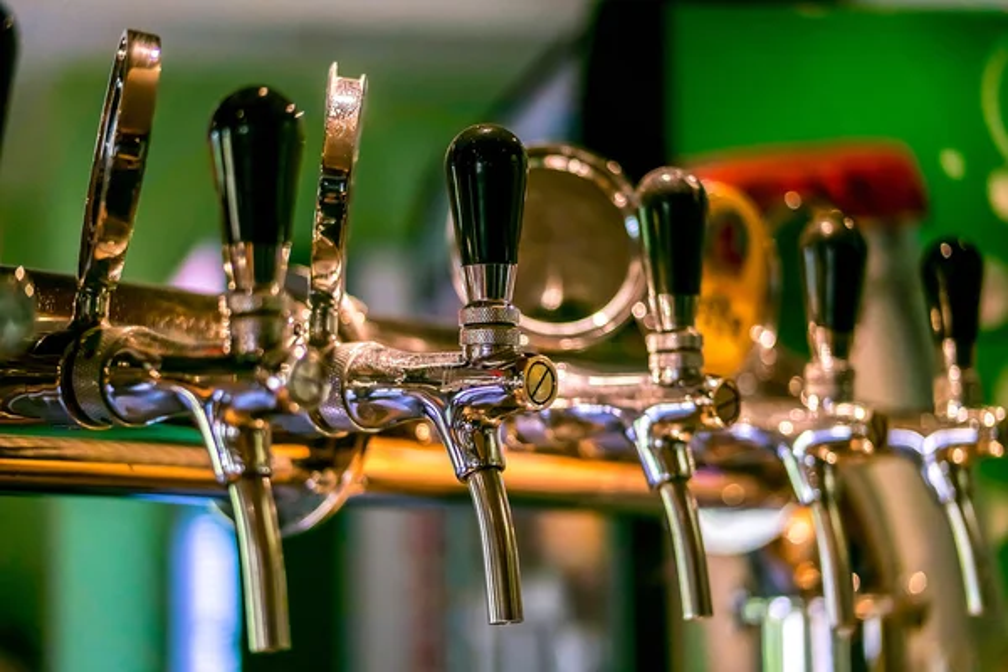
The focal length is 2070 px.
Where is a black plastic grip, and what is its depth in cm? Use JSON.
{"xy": [257, 165], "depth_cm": 87.0}
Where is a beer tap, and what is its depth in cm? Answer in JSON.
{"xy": [234, 360], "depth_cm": 89.9}
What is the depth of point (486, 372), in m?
0.922
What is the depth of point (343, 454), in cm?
114.5
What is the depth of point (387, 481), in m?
1.224
